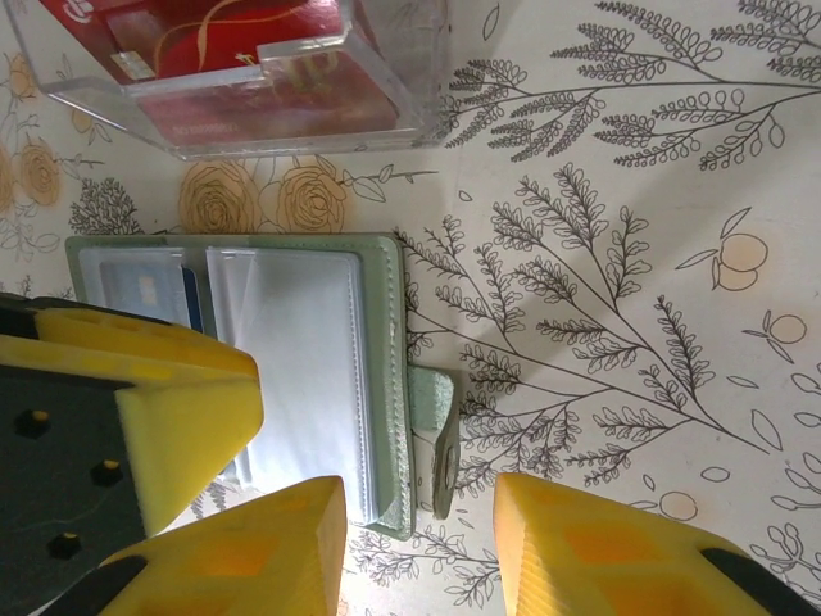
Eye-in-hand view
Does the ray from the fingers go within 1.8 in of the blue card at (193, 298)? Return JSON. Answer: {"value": false}
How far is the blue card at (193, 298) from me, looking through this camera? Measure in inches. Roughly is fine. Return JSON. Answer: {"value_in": 7}
